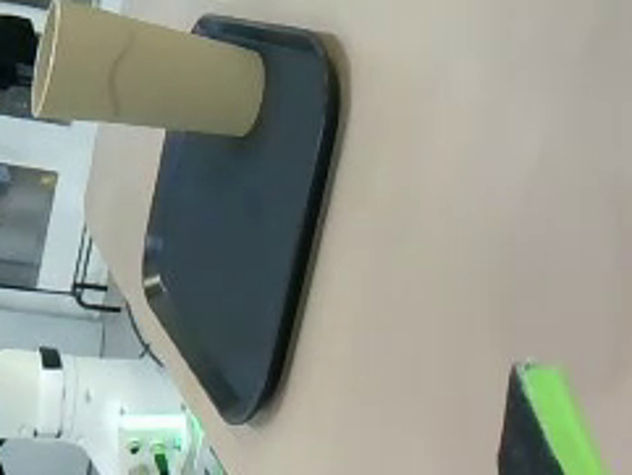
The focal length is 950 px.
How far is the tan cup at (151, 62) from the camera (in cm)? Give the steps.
Physical size ~ 7.0 cm
Endpoints: (143, 123), (157, 25)
Apparent size = sqrt((157 - 143)**2 + (123 - 25)**2) = 99 px
Distance = focal length * physical size / apparent size = 950 * 7.0 / 99 = 67.2 cm
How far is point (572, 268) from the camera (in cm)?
34.8
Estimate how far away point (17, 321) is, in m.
4.554
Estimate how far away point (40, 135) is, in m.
4.525
